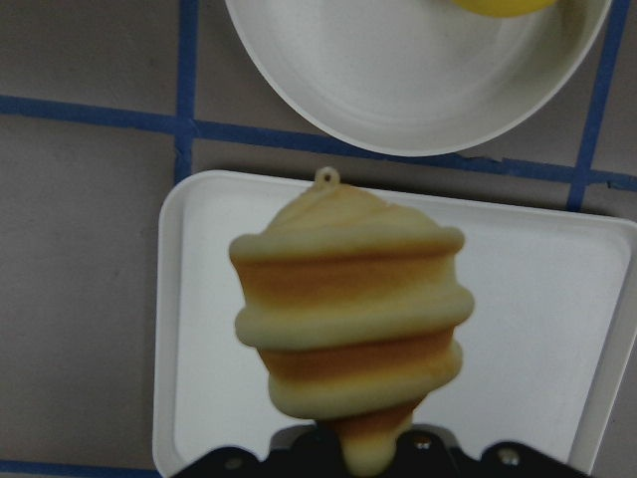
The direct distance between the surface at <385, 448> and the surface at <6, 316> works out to 275 millimeters.
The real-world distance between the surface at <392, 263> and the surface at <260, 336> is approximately 35 millimeters.
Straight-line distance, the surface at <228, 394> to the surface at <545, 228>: 231 millimeters.
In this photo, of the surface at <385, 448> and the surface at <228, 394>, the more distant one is the surface at <228, 394>.
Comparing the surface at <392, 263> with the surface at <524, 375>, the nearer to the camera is the surface at <392, 263>.
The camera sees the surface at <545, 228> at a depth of 289 millimeters.
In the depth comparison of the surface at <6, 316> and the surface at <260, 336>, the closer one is the surface at <260, 336>.
